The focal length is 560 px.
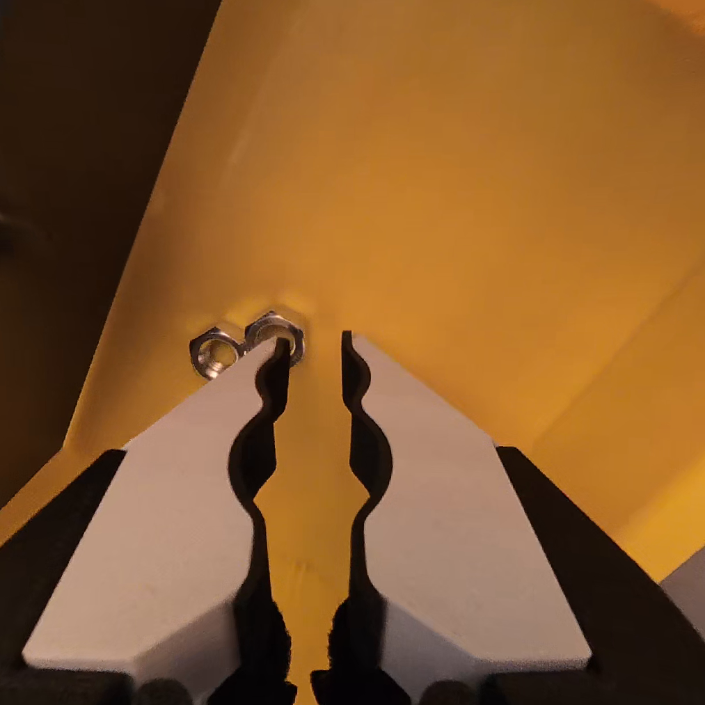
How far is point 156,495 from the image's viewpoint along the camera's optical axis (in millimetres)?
83

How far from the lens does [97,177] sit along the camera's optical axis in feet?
0.380

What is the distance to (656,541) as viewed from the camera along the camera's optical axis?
0.123 m

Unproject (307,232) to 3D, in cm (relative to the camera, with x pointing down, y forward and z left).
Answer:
(-3.1, 15.1, 1.3)

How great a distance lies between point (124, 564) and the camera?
0.235 ft

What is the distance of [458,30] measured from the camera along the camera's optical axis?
132 mm

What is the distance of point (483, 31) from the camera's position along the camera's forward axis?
0.433 ft

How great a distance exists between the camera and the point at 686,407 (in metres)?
0.127

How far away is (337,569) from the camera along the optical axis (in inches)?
7.65

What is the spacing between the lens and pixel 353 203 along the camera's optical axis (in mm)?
148
